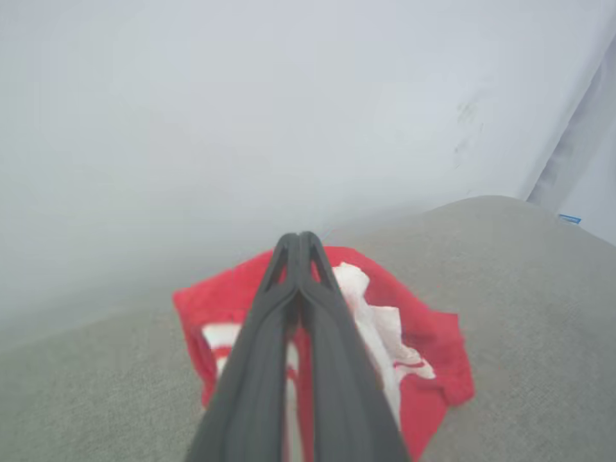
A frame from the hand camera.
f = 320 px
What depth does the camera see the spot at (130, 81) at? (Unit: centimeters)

32.3 cm

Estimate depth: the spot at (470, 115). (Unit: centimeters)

59.3 cm

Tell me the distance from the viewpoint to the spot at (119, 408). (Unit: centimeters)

22.0 cm

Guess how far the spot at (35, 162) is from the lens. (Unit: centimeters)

32.4 cm

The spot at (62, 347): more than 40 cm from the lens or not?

no

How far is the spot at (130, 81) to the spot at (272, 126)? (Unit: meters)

0.170 m

